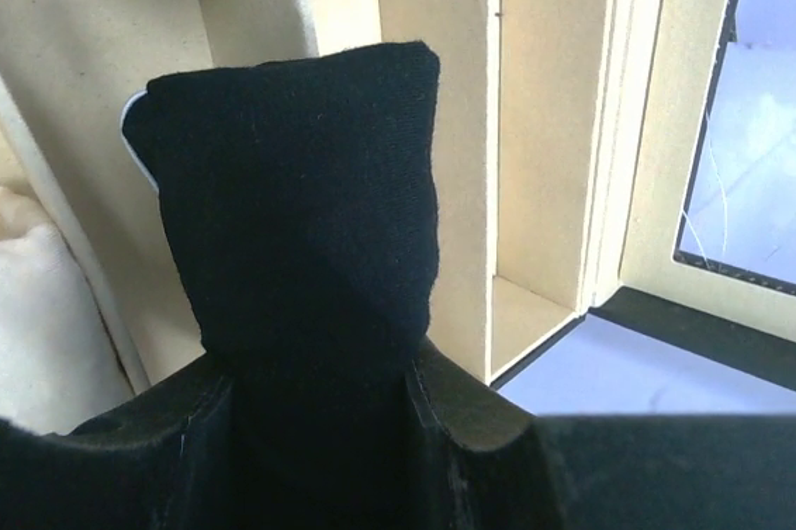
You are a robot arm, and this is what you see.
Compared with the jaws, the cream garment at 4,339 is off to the left.
